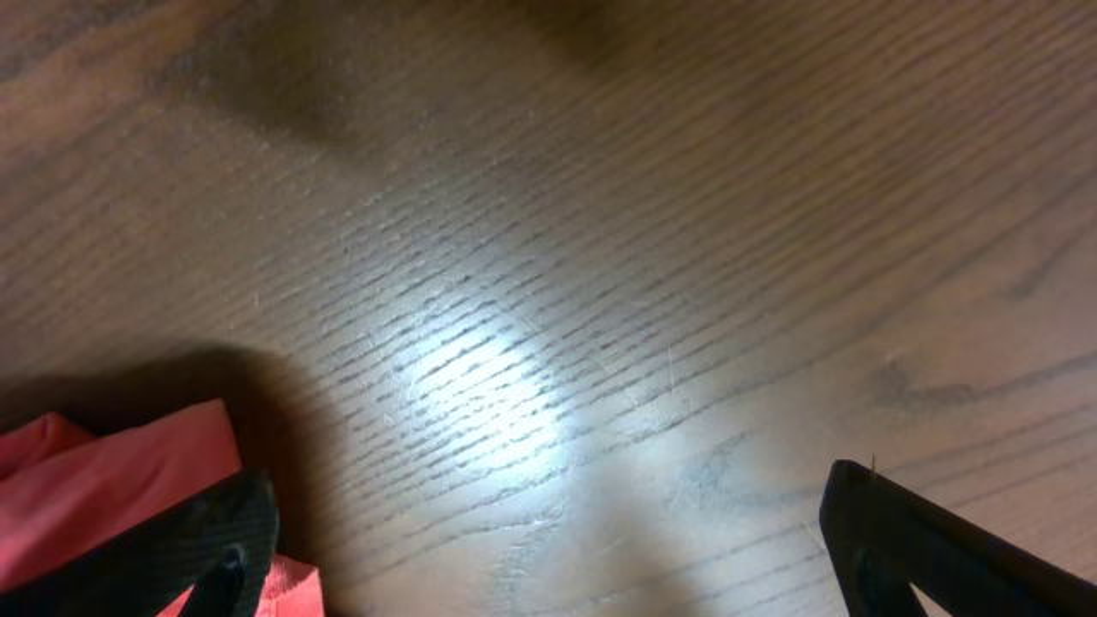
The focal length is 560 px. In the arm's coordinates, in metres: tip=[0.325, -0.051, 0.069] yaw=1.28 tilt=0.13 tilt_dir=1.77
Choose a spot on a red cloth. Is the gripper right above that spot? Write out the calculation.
Red cloth: at (86, 485)
Spot straight below the gripper: (513, 323)
Error right in the image ≈ -0.118 m
Error up in the image ≈ -0.033 m
Image right, in the arm's axes = (cos(yaw), sin(yaw)) = (cos(1.28), sin(1.28)) = (0.287, 0.958)
Image up, in the arm's axes = (-sin(yaw), cos(yaw)) = (-0.958, 0.287)
Move = error right × image right + error up × image up = -0.118 × (0.287, 0.958) + (-0.033) × (-0.958, 0.287) = (-0.002, -0.123) m
Goal = tip + move = (0.325, -0.051) + (-0.002, -0.123) = (0.323, -0.174) m
Distance to move = √((-0.002)² + (-0.123)²) = 0.123 m
Lined up (within 0.02 m)? 0.123 ≥ 0.02, so no
